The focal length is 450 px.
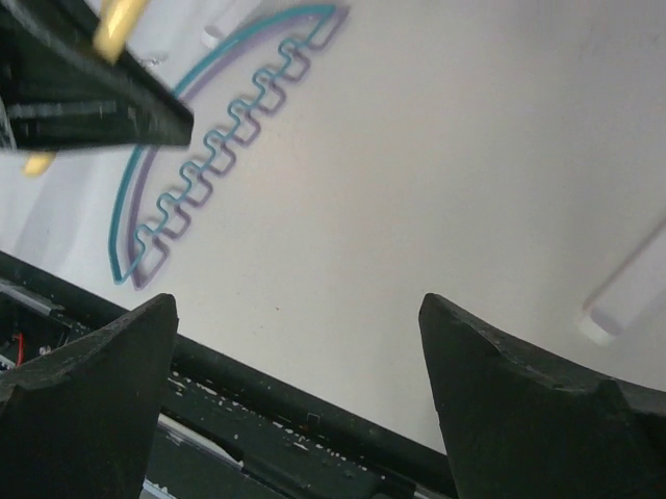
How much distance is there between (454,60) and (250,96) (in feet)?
0.785

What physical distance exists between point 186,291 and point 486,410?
46.6 cm

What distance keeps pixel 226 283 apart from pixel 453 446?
1.368ft

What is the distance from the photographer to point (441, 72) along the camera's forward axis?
493 mm

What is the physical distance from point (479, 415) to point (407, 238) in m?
0.371

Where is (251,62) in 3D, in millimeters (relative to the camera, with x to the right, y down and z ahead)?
(-103, -234, 554)

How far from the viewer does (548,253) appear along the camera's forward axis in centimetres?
43.5

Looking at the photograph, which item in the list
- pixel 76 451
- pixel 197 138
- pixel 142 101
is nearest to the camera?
pixel 76 451

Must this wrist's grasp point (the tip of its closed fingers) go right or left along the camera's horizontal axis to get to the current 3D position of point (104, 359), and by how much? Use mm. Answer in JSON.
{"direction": "left", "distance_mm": 37}

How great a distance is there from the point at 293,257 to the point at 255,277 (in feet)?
0.163

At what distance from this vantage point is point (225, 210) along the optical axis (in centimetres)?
52.5

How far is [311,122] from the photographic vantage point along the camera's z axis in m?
0.519

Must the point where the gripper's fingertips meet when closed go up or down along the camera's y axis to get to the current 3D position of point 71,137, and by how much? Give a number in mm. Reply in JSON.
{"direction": "up", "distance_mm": 70}

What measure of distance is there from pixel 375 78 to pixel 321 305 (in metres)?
0.262

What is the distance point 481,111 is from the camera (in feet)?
1.558

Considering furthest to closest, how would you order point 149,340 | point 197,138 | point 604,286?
point 197,138 → point 604,286 → point 149,340

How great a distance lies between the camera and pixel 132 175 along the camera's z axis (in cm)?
56.6

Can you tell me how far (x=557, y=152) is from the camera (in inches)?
17.71

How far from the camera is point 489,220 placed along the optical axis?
45.3 cm

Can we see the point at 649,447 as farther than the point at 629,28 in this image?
No

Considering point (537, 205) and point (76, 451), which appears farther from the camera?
point (537, 205)

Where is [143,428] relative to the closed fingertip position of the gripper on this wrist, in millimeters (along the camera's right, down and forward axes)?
(-38, 30, -35)

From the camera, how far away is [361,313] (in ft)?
1.528

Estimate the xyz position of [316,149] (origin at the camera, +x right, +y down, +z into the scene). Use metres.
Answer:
(-0.019, -0.114, 0.511)

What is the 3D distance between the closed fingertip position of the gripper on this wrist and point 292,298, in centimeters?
34.0

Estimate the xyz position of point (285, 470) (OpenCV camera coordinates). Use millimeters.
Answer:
(-49, 224, 450)

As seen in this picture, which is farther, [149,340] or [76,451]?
[149,340]
